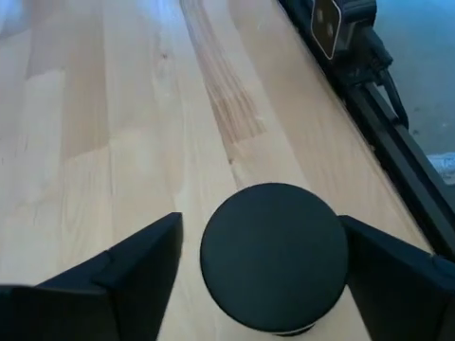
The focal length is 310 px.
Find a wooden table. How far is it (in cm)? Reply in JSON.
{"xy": [94, 162], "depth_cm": 25.7}
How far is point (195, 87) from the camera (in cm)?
27.7
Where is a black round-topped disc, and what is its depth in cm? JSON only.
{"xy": [273, 256], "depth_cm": 9.3}
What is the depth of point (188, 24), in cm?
32.6
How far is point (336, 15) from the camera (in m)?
0.214
